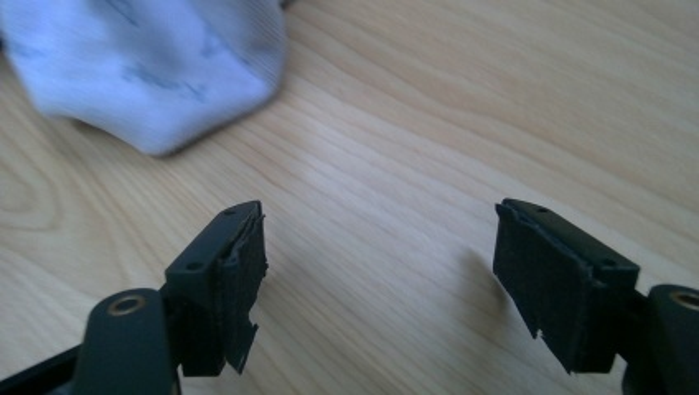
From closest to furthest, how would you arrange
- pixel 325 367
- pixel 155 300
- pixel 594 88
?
1. pixel 155 300
2. pixel 325 367
3. pixel 594 88

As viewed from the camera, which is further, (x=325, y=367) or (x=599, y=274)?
(x=325, y=367)

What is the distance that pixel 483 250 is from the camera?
0.12m

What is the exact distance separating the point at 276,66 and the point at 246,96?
1.8cm

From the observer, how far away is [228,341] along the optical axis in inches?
2.70

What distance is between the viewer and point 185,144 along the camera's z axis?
0.14 metres

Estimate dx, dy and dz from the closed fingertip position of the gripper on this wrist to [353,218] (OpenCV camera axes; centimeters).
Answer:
(-0.7, 0.1, 1.3)

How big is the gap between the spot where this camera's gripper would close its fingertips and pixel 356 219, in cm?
1.5

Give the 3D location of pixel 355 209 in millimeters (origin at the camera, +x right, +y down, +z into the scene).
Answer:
(2, 4, 127)

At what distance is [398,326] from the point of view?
0.357ft

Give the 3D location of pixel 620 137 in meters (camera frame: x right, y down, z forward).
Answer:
(0.106, -0.023, 0.139)

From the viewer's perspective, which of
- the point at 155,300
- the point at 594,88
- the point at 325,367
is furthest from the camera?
the point at 594,88

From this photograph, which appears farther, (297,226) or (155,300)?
(297,226)

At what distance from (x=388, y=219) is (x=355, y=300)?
30 millimetres

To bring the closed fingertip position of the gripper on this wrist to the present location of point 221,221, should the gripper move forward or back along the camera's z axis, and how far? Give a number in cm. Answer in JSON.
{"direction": "back", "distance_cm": 3.1}

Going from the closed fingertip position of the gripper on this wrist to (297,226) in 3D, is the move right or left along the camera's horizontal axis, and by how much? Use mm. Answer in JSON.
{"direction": "left", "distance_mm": 27}

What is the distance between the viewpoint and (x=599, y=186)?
129 millimetres

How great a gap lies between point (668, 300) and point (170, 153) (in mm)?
149

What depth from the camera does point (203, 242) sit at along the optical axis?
0.07 m

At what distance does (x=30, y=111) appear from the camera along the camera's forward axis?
0.487 feet

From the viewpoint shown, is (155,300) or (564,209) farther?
(564,209)

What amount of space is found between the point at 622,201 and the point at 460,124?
63 millimetres

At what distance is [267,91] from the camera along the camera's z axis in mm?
149

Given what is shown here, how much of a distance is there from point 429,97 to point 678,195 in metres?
0.10

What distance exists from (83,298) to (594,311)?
0.447 ft

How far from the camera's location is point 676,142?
0.14m

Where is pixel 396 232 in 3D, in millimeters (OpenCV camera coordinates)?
(16, 12, 123)
